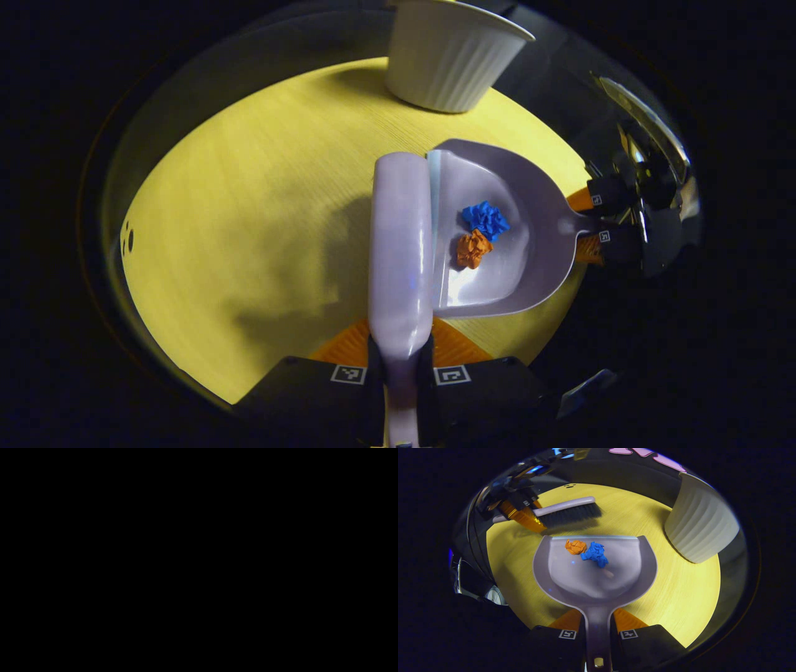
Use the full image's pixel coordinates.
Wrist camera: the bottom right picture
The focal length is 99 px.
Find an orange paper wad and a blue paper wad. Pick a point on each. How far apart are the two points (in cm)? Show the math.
Orange paper wad: pixel (575, 546), depth ≈ 17.6 cm
Blue paper wad: pixel (594, 553), depth ≈ 17.4 cm
Gap across the image ≈ 3.7 cm
Depth gap = 17.6 - 17.4 = 0.2 cm
Straight-line distance = √(gap across the image² + depth gap²) = √(3.7² + 0.2²) = 3.7 cm
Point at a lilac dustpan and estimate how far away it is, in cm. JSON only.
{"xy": [597, 581], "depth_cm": 16.5}
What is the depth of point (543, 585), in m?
0.124
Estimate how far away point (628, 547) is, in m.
0.186
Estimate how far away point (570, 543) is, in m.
0.177
